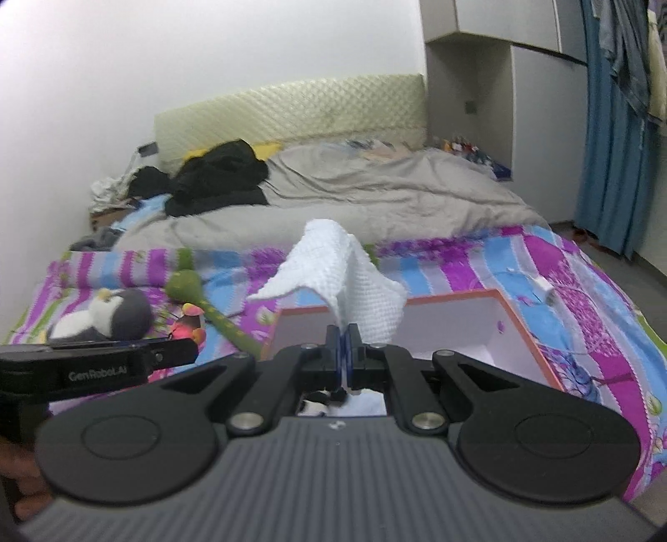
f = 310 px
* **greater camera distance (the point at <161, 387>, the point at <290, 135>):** the point at <290, 135>
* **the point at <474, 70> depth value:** 174 cm
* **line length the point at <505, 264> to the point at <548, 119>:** 157 cm
